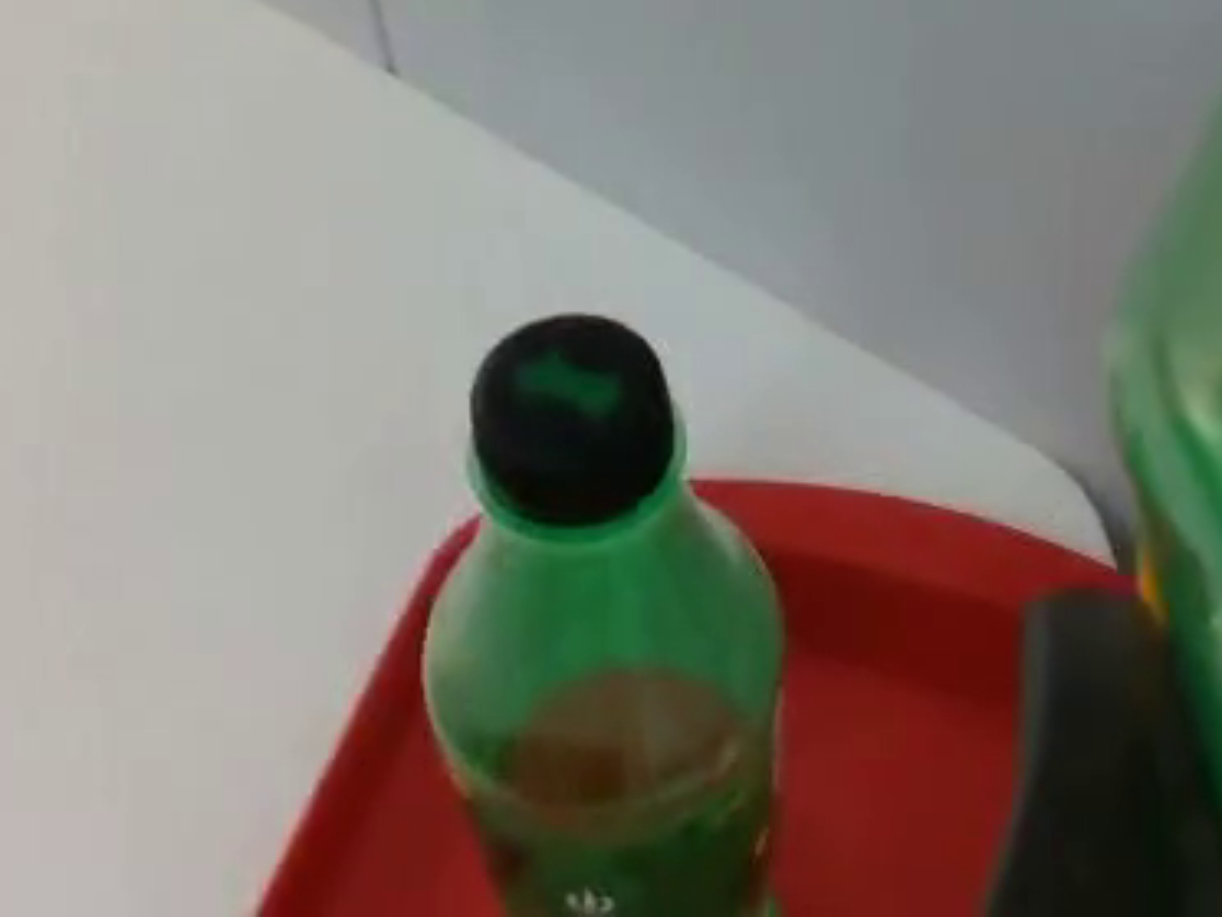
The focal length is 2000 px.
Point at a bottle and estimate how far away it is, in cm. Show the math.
Position in the image: (599, 652)
Edge pixels: (431, 616), (776, 616)
Size in the image = 776 - 431 = 345 px
True size ~ 5.8 cm
Depth = focal length * true size / size in the image = 2000 * 5.8 / 345 = 33.6 cm
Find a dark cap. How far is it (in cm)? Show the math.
Position in the image: (573, 392)
Edge pixels: (560, 316), (586, 525)
Size in the image = sqrt((586 - 560)**2 + (525 - 316)**2) = 211 px
True size ~ 3.2 cm
Depth = focal length * true size / size in the image = 2000 * 3.2 / 211 = 30.3 cm
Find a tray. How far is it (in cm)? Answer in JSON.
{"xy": [901, 589], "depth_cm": 52.1}
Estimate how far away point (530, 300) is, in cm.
62.3
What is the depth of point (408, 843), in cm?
49.3
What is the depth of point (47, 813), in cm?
51.1
